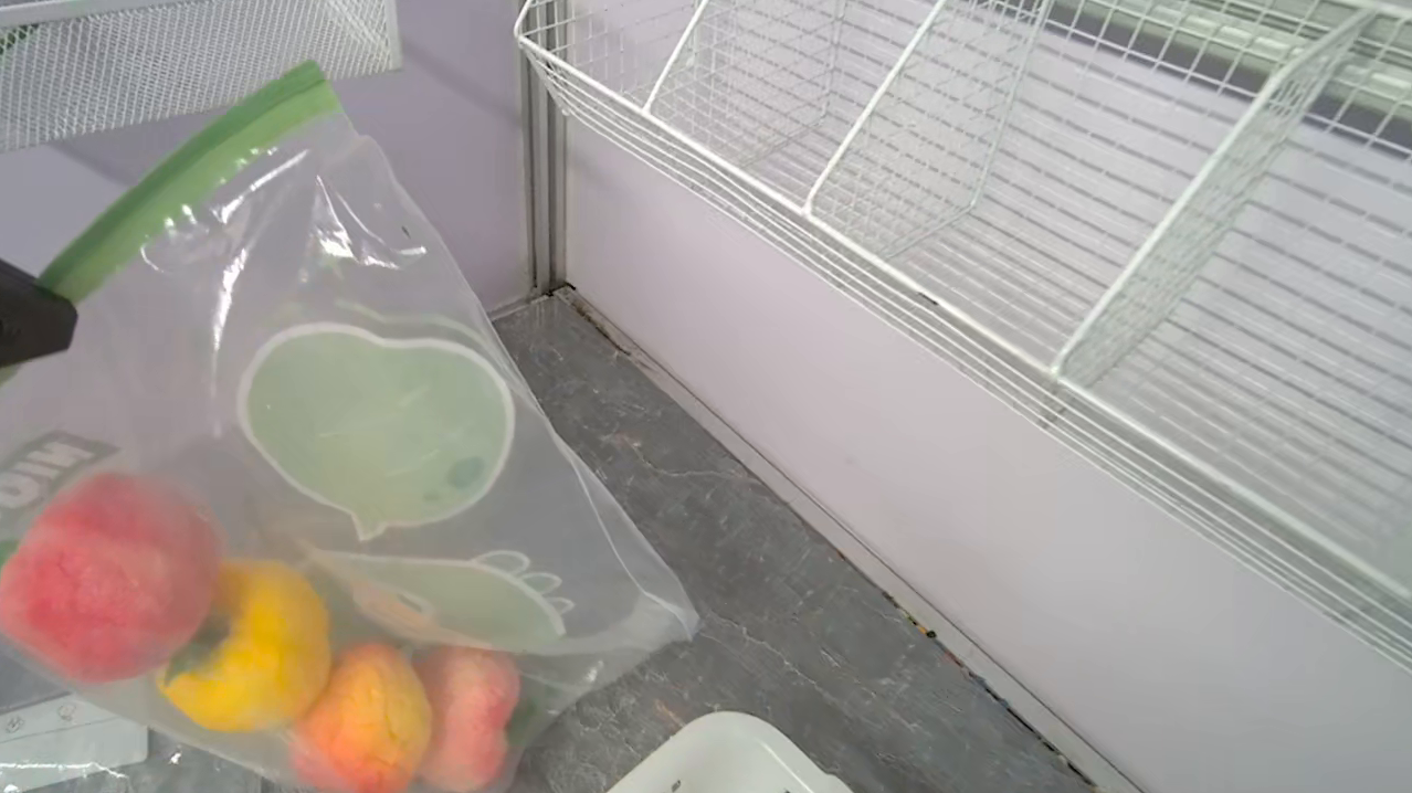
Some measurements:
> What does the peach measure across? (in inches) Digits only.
2.5
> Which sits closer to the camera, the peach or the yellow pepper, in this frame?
peach
